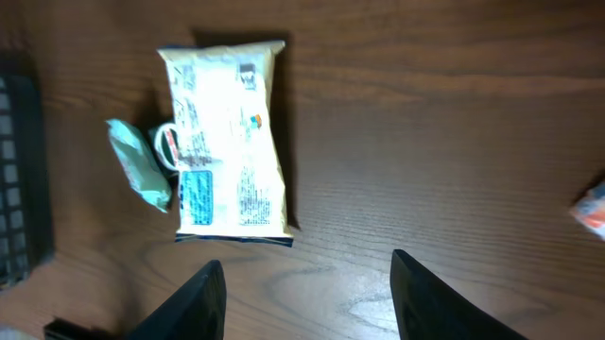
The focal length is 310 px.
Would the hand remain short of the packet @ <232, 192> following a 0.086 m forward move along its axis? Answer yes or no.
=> Yes.
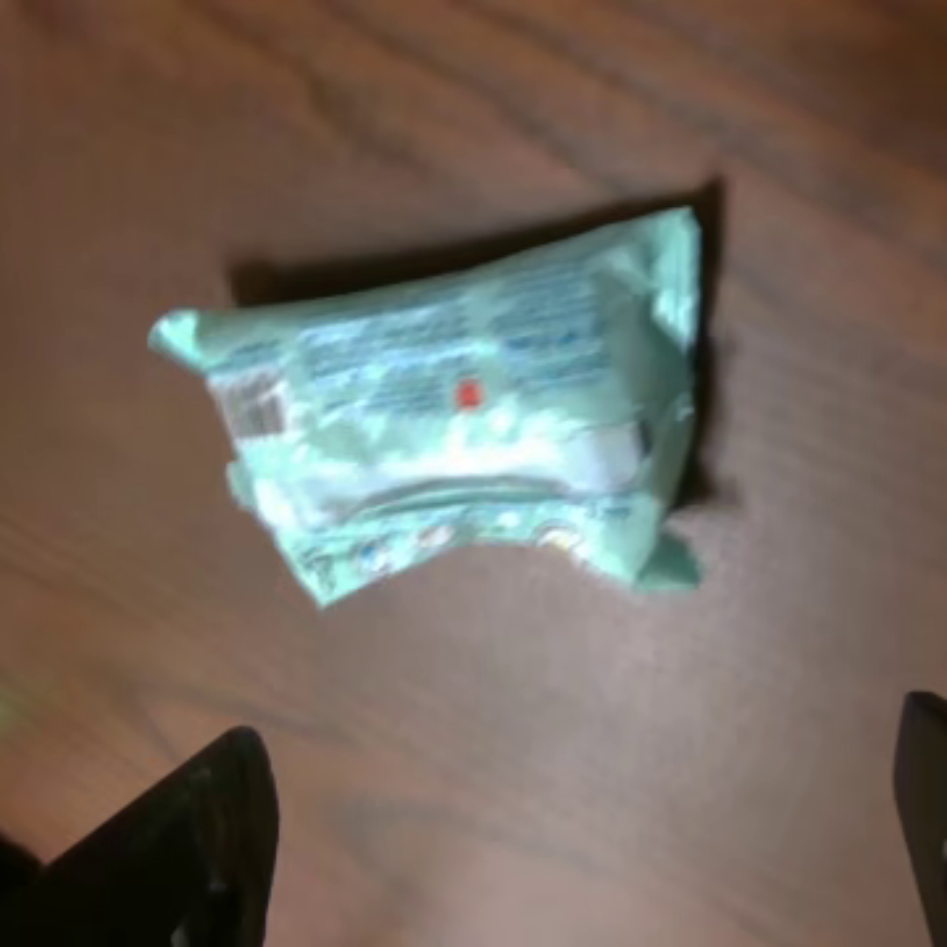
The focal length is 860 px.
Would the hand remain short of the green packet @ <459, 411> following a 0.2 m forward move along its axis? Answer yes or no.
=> No.
